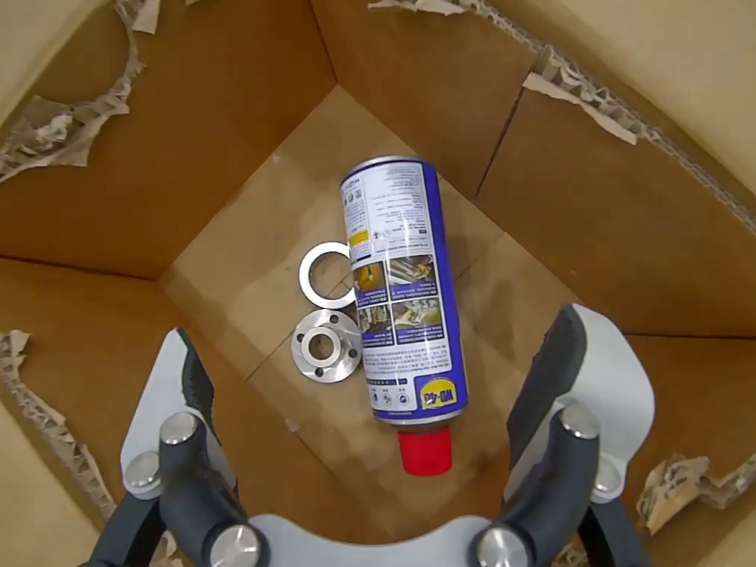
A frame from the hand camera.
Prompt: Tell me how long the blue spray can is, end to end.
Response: 18.9 cm

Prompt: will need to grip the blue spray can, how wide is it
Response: 5.9 cm

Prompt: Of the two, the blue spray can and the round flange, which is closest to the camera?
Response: the blue spray can

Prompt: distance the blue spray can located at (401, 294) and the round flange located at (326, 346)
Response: 10.3 cm

